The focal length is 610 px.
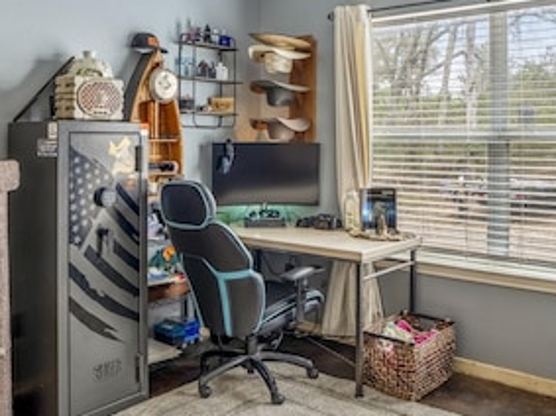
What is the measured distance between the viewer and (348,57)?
3650 mm

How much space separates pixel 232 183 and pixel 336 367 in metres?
1.20

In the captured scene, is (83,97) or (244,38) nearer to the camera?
(83,97)

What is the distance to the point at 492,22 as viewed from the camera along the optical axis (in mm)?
3217

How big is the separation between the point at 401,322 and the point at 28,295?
189 centimetres

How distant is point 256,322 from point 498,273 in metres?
1.29

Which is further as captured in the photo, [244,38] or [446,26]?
[244,38]

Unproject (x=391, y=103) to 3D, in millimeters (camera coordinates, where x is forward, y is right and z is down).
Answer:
(3661, 694, -648)

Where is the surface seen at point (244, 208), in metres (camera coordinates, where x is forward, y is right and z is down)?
(3.85, -0.21, -0.01)

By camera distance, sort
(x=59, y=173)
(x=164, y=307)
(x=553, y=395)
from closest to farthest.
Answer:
(x=59, y=173) < (x=553, y=395) < (x=164, y=307)

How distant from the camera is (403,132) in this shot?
3.62 meters

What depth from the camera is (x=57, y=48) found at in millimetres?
3075

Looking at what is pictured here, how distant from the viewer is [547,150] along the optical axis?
10.2 ft

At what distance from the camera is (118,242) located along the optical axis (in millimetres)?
2881

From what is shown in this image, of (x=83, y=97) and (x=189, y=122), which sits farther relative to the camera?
(x=189, y=122)

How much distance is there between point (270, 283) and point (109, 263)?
0.99 m

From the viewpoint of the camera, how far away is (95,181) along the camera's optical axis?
274 centimetres

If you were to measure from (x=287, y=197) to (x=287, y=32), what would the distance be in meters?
1.15

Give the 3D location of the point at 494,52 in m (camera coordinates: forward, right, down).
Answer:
(3.23, 1.17, -0.85)

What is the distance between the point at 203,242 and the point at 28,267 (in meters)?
0.78

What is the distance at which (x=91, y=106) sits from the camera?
2.78m

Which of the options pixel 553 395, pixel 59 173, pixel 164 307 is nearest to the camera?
pixel 59 173

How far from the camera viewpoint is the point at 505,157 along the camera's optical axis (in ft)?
10.7
